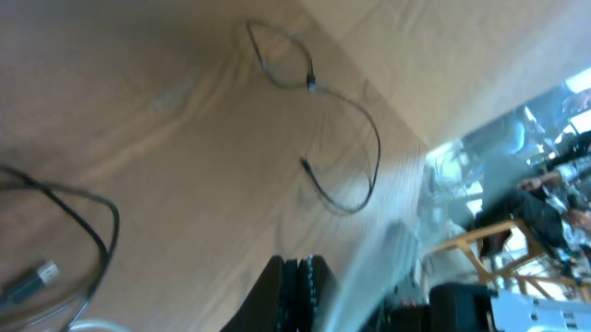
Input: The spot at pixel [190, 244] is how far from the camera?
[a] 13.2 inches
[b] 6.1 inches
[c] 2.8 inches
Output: a
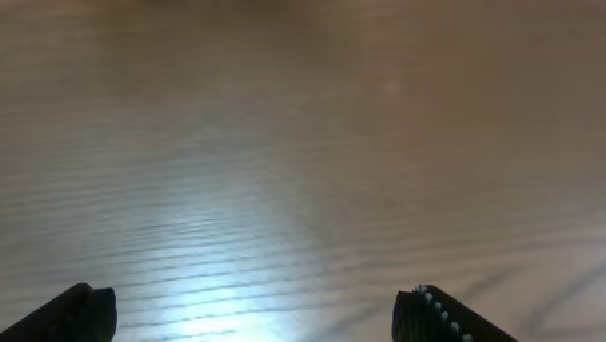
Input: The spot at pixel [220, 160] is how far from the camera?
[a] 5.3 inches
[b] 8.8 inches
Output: b
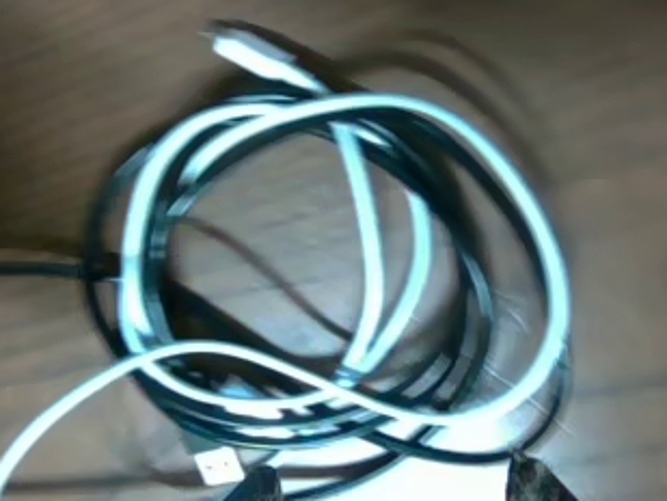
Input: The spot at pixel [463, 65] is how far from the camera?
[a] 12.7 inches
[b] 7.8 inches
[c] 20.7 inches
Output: b
